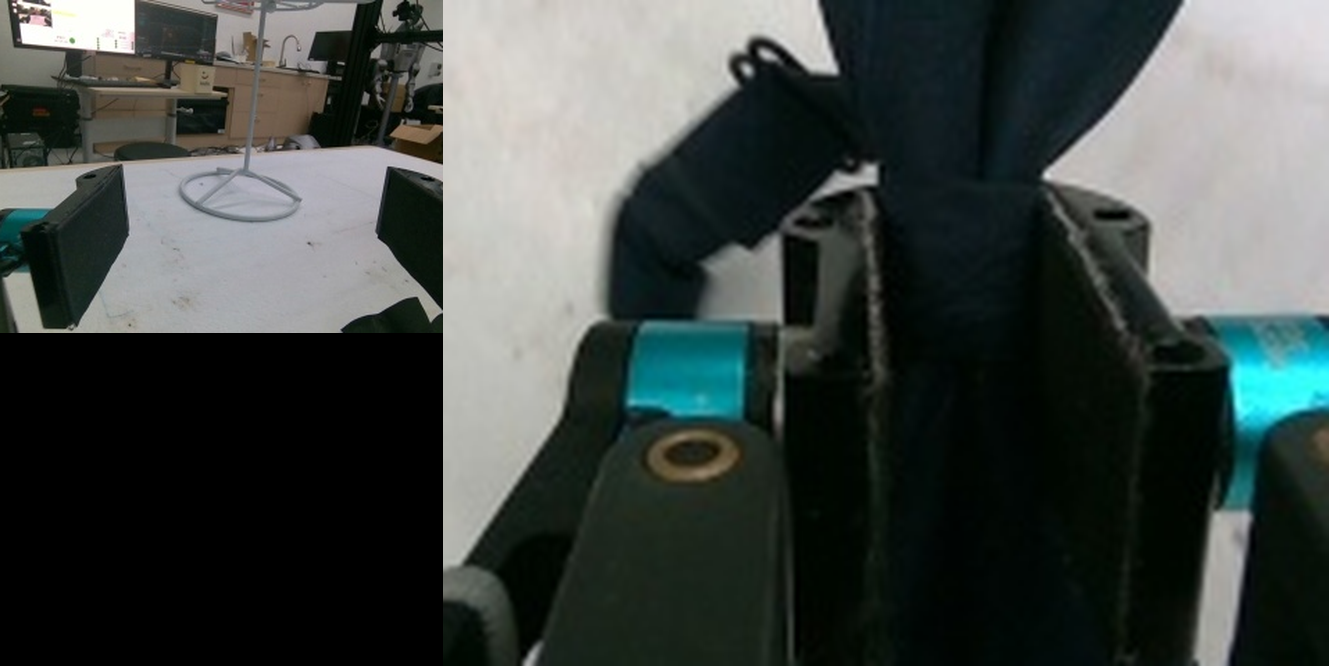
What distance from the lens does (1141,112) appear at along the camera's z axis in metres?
0.19

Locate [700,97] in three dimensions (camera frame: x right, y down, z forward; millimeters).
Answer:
(-36, -46, 208)

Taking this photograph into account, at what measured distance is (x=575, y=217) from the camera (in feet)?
0.67

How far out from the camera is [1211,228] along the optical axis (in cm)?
18.0

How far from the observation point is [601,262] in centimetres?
19.9

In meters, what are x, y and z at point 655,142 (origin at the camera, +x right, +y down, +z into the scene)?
(-0.045, -0.037, 0.207)

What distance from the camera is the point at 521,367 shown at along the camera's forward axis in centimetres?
19.5

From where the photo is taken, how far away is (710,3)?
0.709 feet

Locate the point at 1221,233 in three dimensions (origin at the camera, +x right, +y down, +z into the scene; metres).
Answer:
(0.055, -0.017, 0.179)

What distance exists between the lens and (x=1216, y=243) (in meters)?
0.18

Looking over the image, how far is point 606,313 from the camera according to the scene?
7.69 inches

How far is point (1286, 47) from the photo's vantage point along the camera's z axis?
7.42 inches
